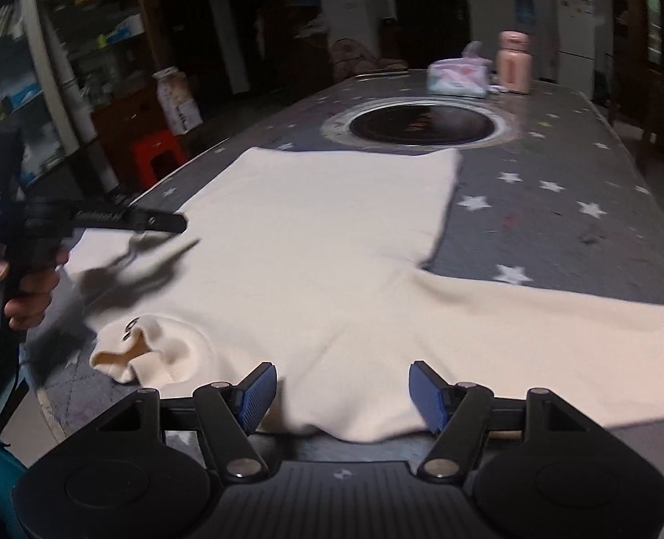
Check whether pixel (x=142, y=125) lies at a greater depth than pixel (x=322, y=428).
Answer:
yes
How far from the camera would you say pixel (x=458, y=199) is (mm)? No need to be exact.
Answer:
288 mm
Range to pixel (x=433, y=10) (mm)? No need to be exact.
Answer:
3416 mm
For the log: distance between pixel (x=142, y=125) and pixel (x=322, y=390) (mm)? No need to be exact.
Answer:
2358 mm
